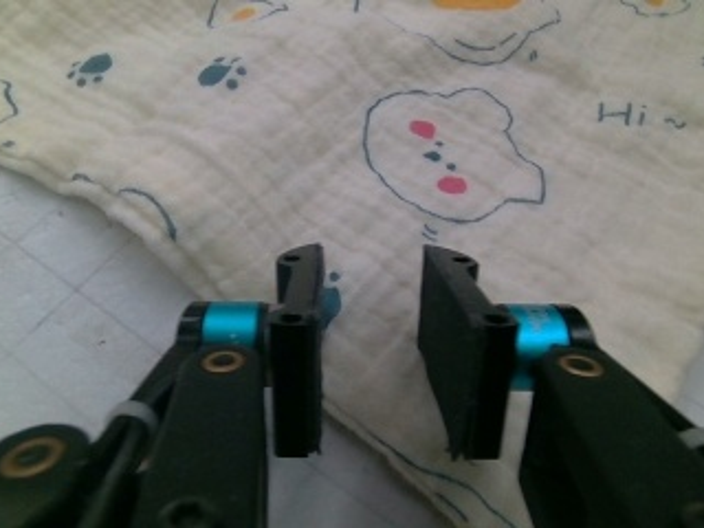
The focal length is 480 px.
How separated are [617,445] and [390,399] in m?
0.051

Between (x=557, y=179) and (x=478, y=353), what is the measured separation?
0.303ft

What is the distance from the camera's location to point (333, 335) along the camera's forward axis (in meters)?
0.101

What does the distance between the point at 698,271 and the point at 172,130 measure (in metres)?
0.149

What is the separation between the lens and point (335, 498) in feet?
0.302

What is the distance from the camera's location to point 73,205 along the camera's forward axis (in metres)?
0.122

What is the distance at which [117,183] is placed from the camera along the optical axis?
0.405ft

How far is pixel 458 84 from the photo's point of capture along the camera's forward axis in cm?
16.3

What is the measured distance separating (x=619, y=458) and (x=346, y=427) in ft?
0.191

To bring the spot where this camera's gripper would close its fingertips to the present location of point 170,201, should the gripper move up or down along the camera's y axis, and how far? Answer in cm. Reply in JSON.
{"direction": "up", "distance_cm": 2.3}

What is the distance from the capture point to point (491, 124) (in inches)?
6.04

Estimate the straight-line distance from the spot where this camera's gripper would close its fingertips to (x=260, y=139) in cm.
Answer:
6.0

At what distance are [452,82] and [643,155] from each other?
6.4 centimetres

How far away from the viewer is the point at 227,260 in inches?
4.05

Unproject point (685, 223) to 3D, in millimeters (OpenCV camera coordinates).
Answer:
(92, -11, 137)

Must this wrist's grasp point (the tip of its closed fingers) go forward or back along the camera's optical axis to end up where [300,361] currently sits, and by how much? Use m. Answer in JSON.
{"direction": "back", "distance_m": 0.041}

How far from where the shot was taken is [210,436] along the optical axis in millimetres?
55

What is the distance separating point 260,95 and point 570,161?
9.8 centimetres

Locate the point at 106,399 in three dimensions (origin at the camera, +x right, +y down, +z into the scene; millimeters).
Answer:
(-52, 28, 97)

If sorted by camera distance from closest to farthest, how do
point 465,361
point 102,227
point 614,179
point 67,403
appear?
1. point 465,361
2. point 67,403
3. point 102,227
4. point 614,179

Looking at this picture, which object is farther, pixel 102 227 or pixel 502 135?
pixel 502 135

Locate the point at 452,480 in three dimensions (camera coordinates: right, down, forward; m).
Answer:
(0.019, 0.042, 0.093)

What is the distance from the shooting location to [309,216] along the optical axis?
0.120 m

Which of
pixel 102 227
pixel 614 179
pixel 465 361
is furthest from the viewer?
pixel 614 179

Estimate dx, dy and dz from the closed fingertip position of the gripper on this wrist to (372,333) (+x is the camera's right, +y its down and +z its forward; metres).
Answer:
(0.000, 0.008, -0.016)

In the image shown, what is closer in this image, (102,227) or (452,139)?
(102,227)

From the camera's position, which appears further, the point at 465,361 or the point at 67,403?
the point at 67,403
